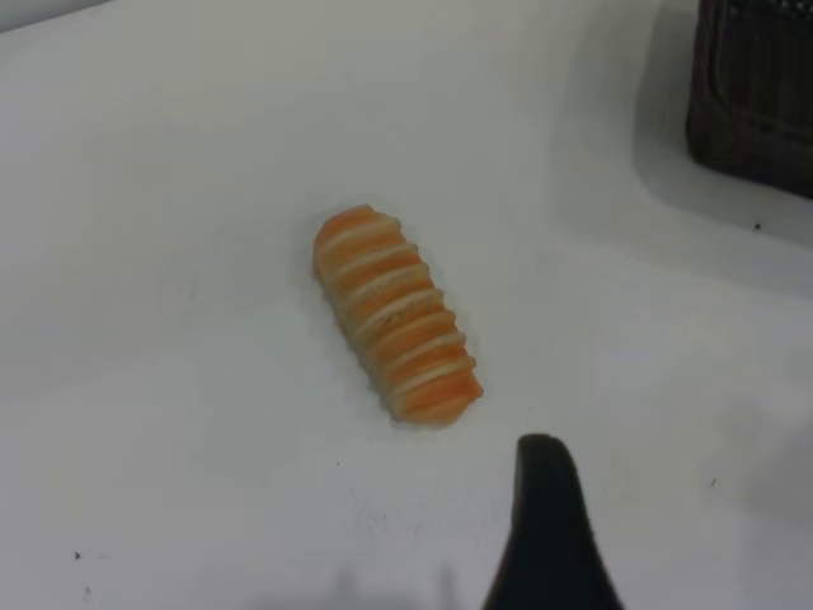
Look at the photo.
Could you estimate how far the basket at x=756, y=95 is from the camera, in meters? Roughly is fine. 0.55 meters
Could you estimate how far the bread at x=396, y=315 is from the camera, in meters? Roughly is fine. 0.46 meters
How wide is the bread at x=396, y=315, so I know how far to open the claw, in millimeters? 65 millimeters
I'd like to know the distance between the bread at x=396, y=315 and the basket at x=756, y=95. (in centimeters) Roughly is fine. 31 centimeters
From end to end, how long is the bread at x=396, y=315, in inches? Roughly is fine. 6 inches
